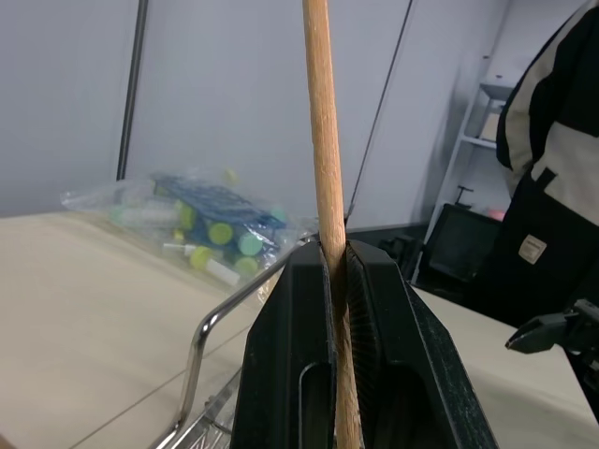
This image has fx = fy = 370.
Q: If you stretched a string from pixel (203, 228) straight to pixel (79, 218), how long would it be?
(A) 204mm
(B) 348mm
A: A
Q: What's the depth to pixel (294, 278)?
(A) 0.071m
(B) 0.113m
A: A
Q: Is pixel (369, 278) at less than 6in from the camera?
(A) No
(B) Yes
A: B
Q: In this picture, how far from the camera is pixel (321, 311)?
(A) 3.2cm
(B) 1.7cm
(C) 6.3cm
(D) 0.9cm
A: C
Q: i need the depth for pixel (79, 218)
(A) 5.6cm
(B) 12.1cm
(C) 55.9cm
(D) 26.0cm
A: C
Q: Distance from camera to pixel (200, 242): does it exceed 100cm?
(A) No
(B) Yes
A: A
